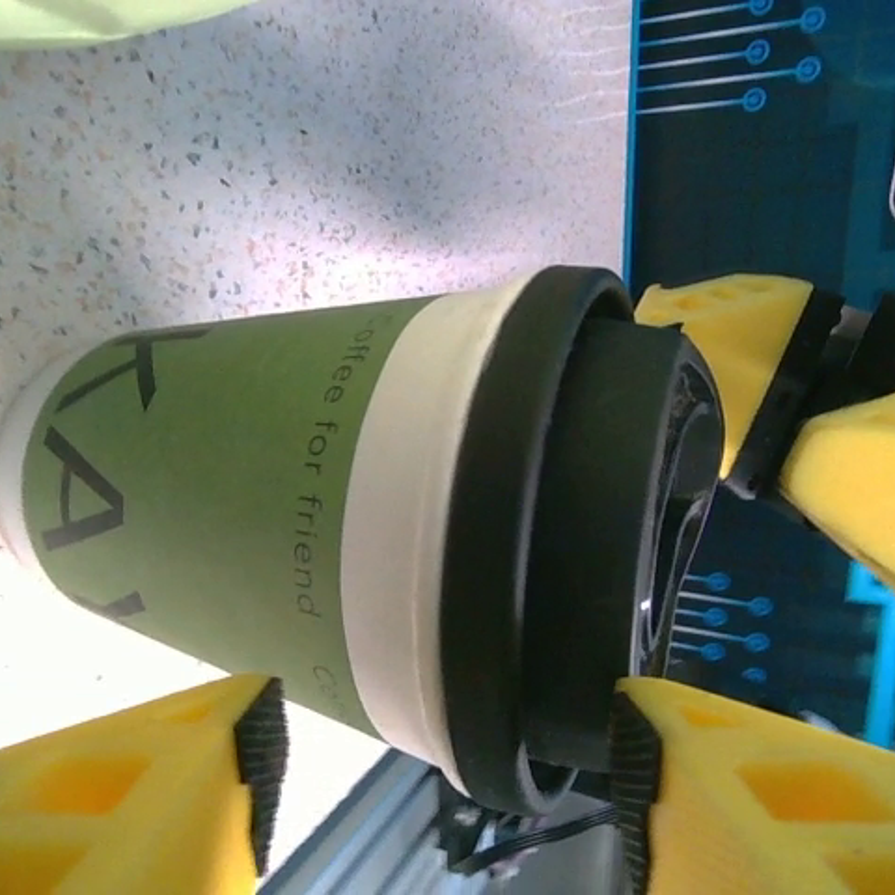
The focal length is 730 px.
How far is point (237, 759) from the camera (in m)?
0.077
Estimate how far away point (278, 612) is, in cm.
10.4
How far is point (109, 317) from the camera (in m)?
0.170
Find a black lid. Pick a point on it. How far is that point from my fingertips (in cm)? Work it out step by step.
Where the fingertips would meet: pixel (444, 713), depth ≈ 9.3 cm
Black lid: pixel (590, 455), depth ≈ 9.1 cm
Ahead = object depth − fingertip depth = 9.1 − 9.3 = -0.2 cm
Right of the fingertips ≈ 1.8 cm
Down from the fingertips ≈ -3.3 cm
Straight-line distance = √(ahead² + right² + down²) = √((-0.2)² + 1.8² + (-3.3)²) = 3.8 cm
